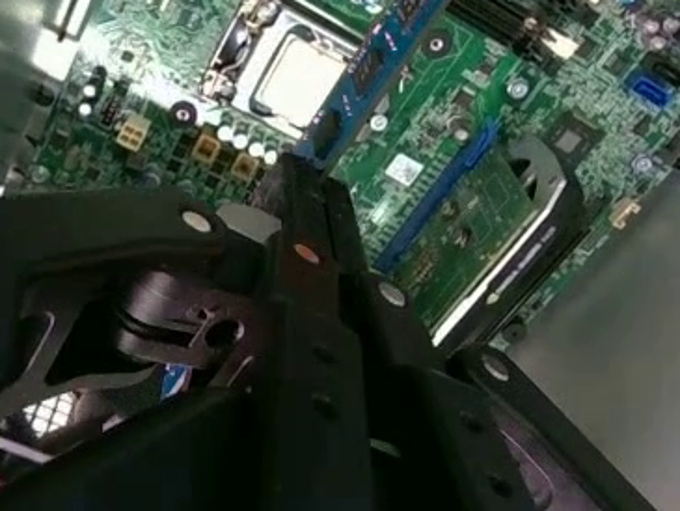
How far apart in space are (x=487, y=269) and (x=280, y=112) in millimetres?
104

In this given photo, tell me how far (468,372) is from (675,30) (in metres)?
0.230

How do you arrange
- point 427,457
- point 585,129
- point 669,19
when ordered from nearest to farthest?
1. point 427,457
2. point 669,19
3. point 585,129

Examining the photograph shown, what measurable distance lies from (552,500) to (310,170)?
86 millimetres

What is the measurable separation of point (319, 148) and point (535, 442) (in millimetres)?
85

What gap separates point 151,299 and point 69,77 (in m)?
0.217

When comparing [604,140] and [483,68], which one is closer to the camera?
[483,68]

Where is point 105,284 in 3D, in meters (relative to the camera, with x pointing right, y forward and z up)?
(-0.033, 0.102, -0.004)

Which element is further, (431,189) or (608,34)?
(431,189)

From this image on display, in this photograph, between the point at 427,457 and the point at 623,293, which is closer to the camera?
the point at 427,457

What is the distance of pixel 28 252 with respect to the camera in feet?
0.289

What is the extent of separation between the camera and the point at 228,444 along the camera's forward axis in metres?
0.083

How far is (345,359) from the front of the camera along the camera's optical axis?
0.099 m

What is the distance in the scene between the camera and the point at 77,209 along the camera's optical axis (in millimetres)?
101

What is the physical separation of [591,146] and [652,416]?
113 mm

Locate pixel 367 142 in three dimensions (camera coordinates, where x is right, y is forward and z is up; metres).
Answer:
(0.011, 0.319, 0.048)

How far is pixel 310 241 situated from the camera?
13.7 cm

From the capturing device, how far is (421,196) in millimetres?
333

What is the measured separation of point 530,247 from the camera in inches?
10.50

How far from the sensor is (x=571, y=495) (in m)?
0.111

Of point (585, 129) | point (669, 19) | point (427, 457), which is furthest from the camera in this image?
point (585, 129)

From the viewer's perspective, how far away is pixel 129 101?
301mm

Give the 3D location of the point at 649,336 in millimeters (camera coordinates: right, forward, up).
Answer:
(122, 309, -32)
